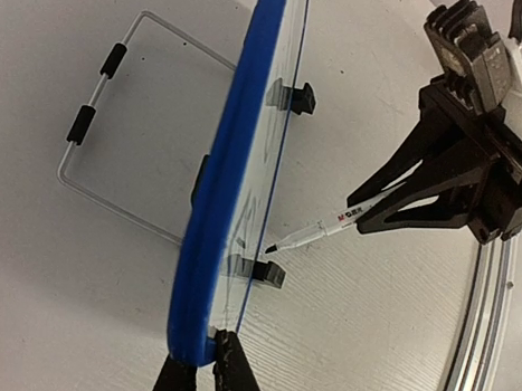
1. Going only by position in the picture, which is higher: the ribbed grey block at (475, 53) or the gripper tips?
The ribbed grey block at (475, 53).
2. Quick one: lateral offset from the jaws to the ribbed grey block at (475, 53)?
Right 11 cm.
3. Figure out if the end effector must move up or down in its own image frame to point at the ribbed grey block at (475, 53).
Up.
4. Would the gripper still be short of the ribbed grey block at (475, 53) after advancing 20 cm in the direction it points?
Nope.
